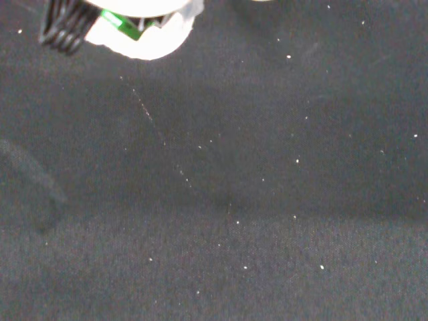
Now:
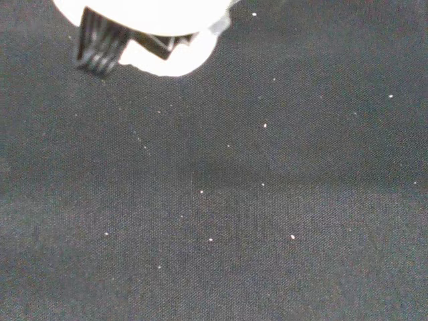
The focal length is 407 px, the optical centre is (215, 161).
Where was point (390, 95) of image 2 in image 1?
[415, 135]
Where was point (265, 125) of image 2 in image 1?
[297, 161]
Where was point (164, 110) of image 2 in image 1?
[205, 145]
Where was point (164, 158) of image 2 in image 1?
[204, 190]
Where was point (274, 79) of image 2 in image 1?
[306, 117]
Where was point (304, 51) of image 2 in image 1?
[335, 92]
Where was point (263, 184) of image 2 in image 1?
[294, 216]
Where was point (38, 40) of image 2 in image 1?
[93, 79]
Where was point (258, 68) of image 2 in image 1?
[292, 107]
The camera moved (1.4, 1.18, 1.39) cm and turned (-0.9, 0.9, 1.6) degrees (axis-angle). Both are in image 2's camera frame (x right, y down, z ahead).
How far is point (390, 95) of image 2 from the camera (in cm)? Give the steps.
In image 1: (415, 135)
Lens distortion: small
With the camera's turn undone = (415, 135) rotated by (0.9, -0.9, -1.6) degrees = (406, 123)
Shift in y = 123 − 95 = 28 px
Pixels from centre = 123 − 161 = -38 px
Depth = (focal length × move down − pixels from centre × move ahead) ÷ shift = (407 × 1.18 − (-38) × 1.39) ÷ 28 = (480.26 − (-52.82)) ÷ 28 = 533.08 ÷ 28 = 19.0 cm
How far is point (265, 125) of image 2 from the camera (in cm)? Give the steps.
In image 1: (297, 161)
Lens distortion: small
With the camera's turn undone = (297, 161) rotated by (0.9, -0.9, -1.6) degrees = (290, 152)
Shift in y = 152 − 125 = 27 px
Pixels from centre = 152 − 161 = -9 px
Depth = (focal length × move down − pixels from centre × move ahead) ÷ shift = (407 × 1.18 − (-9) × 1.39) ÷ 27 = (480.26 − (-12.51)) ÷ 27 = 492.77 ÷ 27 = 18.3 cm
